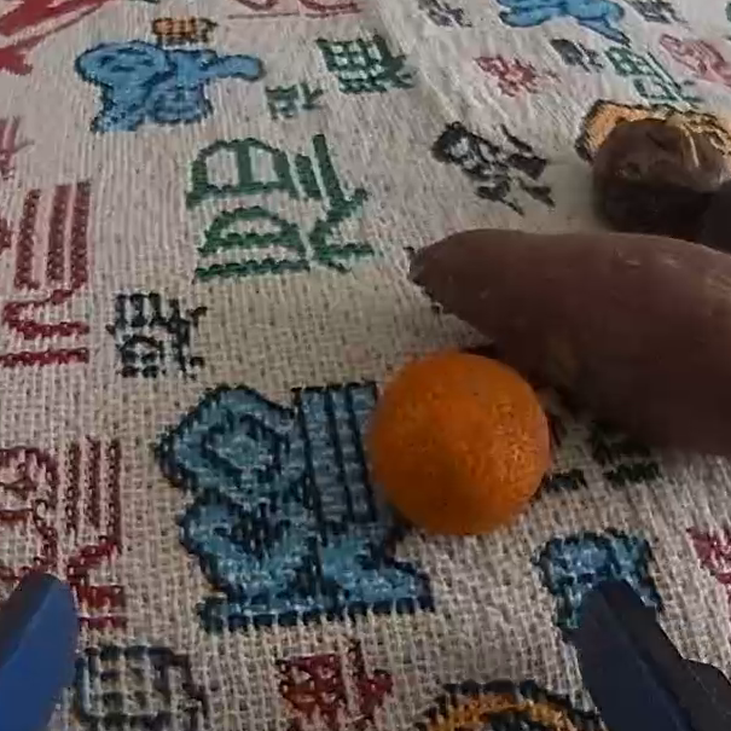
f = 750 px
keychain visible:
Nope
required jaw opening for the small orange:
31 mm
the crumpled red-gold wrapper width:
Not in view
